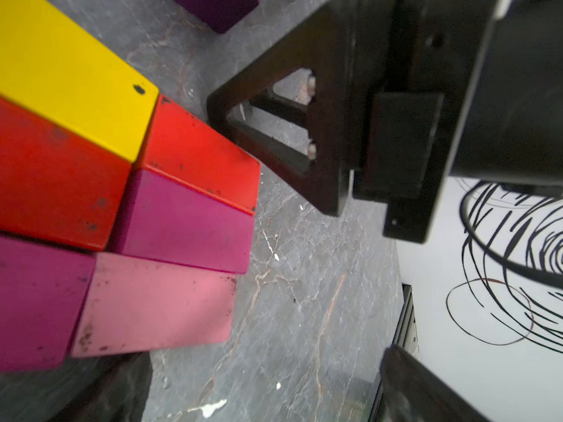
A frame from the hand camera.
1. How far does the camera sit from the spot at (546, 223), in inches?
15.6
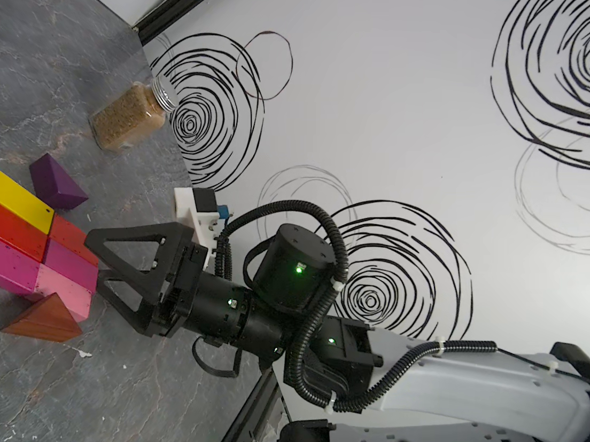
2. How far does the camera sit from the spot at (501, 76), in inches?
27.5
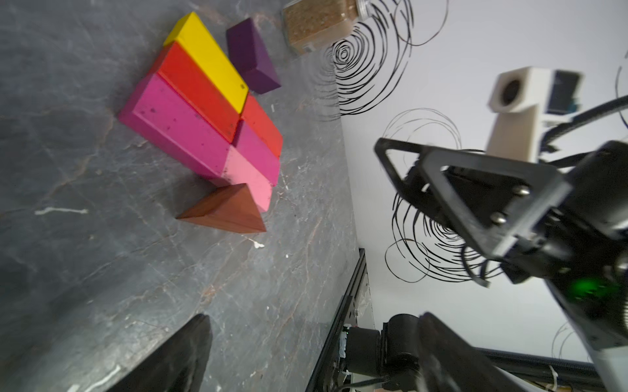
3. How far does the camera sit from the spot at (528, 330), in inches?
21.5
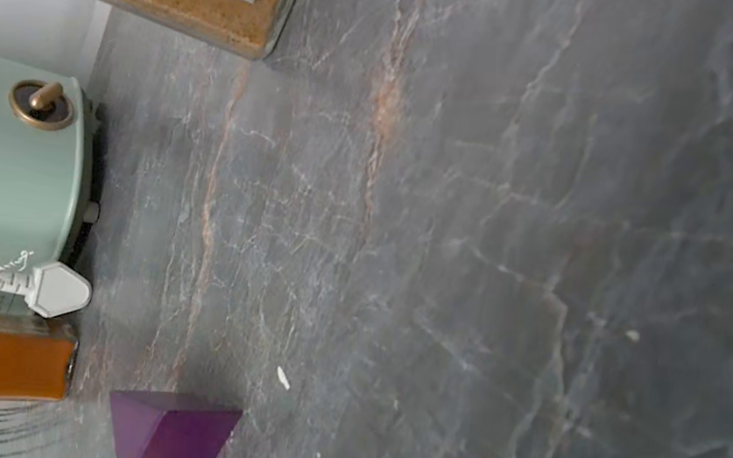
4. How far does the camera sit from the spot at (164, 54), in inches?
13.0
